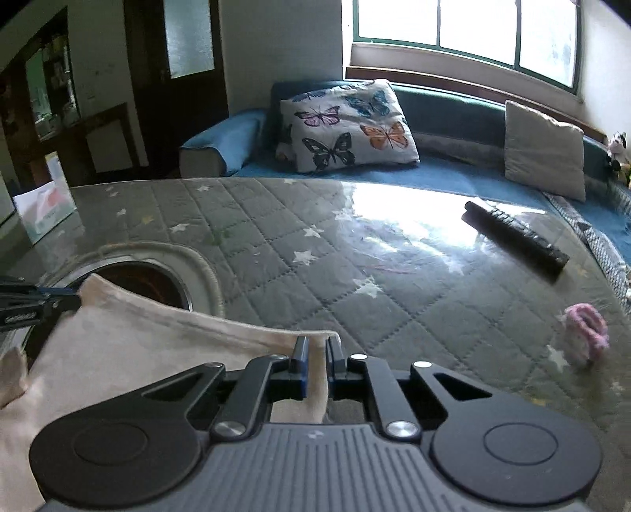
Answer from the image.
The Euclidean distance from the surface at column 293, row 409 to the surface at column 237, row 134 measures 1343 millimeters.
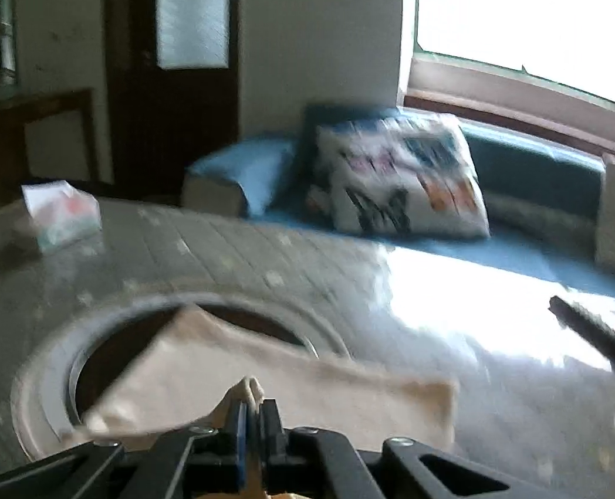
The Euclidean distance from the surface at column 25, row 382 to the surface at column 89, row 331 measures 98 millimeters.
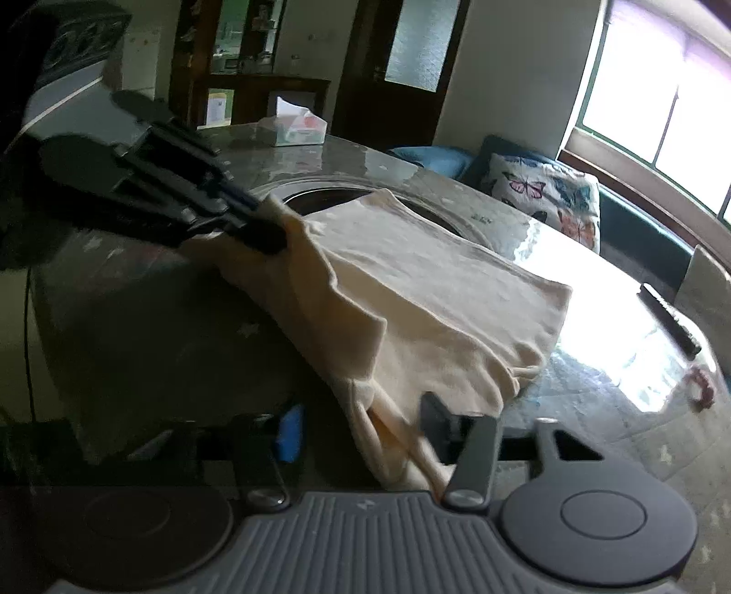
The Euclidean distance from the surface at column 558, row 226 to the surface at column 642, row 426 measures 1365 millimeters.
